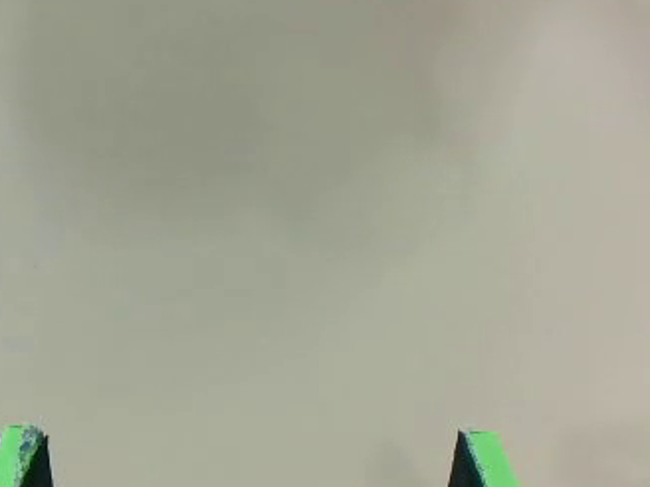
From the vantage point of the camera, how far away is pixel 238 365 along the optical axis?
1.140ft

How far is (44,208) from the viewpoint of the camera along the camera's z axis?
1.158ft

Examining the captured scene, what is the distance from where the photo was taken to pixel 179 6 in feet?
1.246

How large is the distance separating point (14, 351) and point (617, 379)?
1.037 feet

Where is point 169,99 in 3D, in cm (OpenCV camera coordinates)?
(-8.1, -7.6, 36.9)

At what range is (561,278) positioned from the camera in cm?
37.0

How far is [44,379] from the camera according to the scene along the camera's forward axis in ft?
1.106

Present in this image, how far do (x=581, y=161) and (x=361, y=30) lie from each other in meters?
0.141

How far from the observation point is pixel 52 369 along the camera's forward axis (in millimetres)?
338

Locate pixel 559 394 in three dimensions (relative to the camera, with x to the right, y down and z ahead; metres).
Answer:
(0.124, 0.078, 0.358)

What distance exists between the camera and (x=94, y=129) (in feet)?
1.191

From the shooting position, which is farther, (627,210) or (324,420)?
(627,210)

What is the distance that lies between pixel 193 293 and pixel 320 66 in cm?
13.9

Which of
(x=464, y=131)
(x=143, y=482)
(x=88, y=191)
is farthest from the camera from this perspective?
(x=464, y=131)

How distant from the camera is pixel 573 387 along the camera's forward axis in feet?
1.180

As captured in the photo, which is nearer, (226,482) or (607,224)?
(226,482)

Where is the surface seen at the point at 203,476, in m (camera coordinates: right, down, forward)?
(-0.058, 0.114, 0.336)

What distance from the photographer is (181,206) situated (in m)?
0.359

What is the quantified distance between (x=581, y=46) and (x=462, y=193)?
0.400ft

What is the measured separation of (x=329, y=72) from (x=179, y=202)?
0.107 meters

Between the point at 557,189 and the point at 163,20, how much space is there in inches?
9.23

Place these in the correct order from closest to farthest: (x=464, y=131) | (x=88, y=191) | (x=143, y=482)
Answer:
1. (x=143, y=482)
2. (x=88, y=191)
3. (x=464, y=131)
